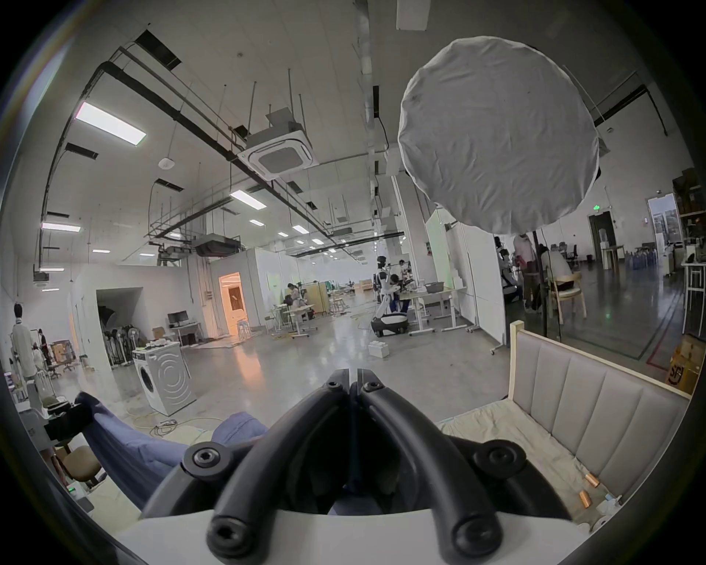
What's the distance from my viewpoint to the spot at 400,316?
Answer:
3.94 m
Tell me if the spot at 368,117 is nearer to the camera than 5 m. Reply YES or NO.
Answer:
YES
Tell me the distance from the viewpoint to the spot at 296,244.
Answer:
7.76 m
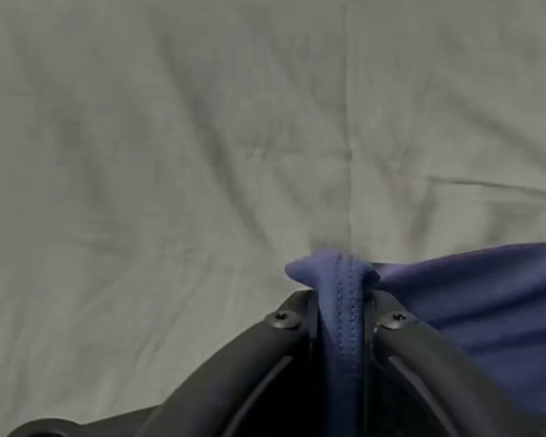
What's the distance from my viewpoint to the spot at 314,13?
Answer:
0.26 m
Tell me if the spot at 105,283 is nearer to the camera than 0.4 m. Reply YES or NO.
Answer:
YES
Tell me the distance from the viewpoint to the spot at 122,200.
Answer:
0.20 m
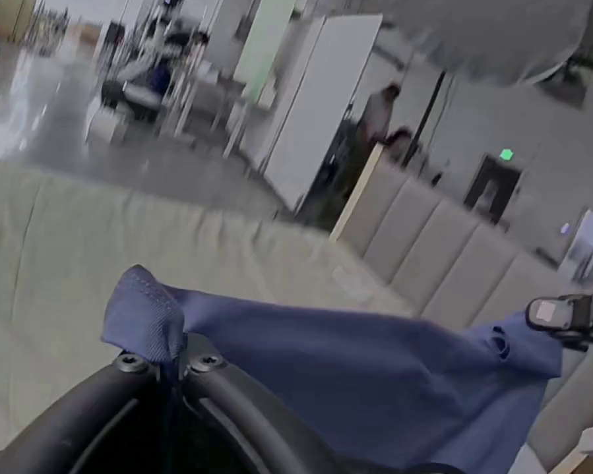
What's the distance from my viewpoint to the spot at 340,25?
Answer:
3.18 m
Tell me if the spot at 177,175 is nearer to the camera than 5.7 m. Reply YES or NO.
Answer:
YES
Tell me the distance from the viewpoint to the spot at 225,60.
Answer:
5.43 m
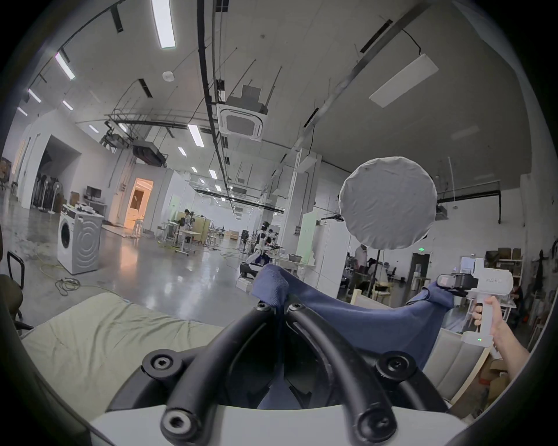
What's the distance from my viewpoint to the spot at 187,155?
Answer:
7.05 m
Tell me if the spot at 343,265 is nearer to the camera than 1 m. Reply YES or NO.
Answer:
NO
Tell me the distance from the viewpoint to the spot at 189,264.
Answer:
3.85 m
